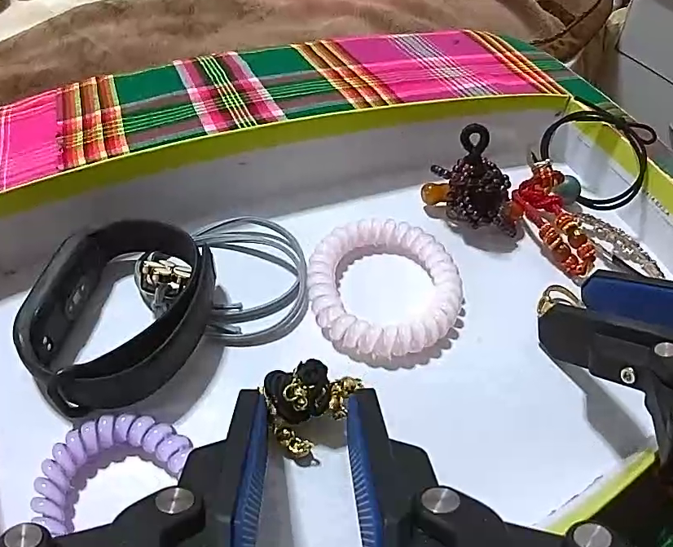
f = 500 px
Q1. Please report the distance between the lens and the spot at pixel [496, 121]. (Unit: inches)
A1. 8.5

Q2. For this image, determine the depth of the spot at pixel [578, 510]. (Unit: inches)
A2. 3.9

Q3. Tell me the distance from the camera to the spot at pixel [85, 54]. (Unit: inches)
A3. 15.7

